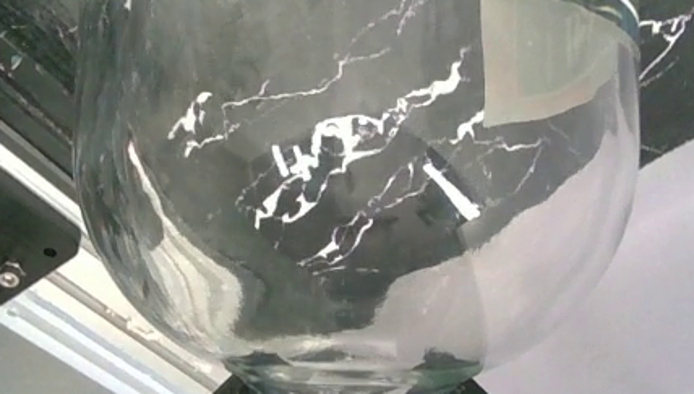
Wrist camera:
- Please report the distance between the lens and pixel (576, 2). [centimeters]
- 9.0 centimeters
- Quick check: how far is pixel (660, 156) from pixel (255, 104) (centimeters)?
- 34.7 centimeters
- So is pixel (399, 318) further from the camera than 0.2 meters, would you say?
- No
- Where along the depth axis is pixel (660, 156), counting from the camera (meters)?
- 0.383 meters
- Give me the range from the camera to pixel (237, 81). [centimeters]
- 8.8 centimeters
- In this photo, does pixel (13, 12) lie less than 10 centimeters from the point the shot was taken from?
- No
